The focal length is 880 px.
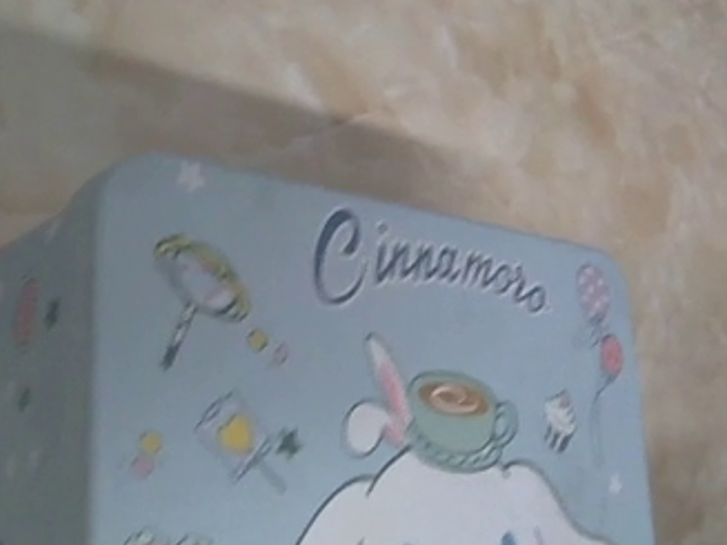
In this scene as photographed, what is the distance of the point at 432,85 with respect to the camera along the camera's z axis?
0.347m

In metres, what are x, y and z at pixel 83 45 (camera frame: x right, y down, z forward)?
(-0.080, -0.065, 0.249)

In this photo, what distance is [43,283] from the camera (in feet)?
0.585

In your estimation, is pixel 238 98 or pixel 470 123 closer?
pixel 238 98

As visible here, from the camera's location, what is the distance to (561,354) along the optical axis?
242mm

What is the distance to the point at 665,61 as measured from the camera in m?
0.488

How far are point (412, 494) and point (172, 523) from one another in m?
0.060

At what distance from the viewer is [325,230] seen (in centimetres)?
19.4

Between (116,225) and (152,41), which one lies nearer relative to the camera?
(116,225)

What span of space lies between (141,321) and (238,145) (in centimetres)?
12.7

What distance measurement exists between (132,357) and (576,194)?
0.283m

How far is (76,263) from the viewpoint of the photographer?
16.5 cm

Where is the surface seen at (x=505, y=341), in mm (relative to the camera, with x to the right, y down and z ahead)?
(37, 18, 227)

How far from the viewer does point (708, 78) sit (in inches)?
20.47

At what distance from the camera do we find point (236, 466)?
168 millimetres

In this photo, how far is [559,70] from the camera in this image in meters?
0.412

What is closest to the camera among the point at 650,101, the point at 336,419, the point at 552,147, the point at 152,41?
the point at 336,419

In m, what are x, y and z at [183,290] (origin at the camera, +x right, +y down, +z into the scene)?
(-0.034, 0.003, 0.167)

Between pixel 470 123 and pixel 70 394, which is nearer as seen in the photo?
pixel 70 394

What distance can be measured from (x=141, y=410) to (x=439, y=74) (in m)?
0.232

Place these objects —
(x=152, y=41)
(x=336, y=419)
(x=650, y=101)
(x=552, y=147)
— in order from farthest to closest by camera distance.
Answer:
(x=650, y=101) > (x=552, y=147) > (x=152, y=41) > (x=336, y=419)

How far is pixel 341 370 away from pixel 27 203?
100 mm
